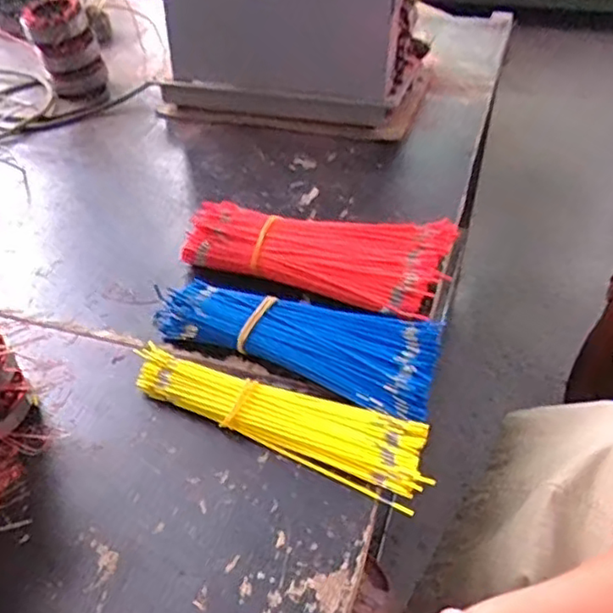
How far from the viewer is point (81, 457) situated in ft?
1.582

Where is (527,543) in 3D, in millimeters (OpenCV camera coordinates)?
(168, 184, 491)

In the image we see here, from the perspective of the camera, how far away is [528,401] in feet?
4.184

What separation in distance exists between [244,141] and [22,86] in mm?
422

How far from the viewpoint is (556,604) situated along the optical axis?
0.313m

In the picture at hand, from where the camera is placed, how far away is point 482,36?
3.639 ft

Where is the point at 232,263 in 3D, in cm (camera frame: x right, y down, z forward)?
(-7.3, -3.8, 62.9)

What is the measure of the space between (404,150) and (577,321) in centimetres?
79.7

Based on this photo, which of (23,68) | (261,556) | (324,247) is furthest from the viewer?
(23,68)

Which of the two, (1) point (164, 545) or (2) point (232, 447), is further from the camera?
(2) point (232, 447)

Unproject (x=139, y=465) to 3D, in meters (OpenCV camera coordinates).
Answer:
(-0.128, 0.122, 0.474)

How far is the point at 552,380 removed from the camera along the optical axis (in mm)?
1303

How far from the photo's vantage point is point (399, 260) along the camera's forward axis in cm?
60.0

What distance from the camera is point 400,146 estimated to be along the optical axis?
33.27 inches

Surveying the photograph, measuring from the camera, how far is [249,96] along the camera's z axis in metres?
0.891

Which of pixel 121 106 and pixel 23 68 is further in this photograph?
pixel 23 68

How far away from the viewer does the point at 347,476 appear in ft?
1.521

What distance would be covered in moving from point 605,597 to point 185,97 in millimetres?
802

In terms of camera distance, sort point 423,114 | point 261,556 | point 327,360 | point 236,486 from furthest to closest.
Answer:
point 423,114
point 327,360
point 236,486
point 261,556

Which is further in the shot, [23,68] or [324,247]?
[23,68]

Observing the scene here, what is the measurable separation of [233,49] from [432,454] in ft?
2.288

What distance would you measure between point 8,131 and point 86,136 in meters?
0.113

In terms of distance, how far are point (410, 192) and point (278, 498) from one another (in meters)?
0.434
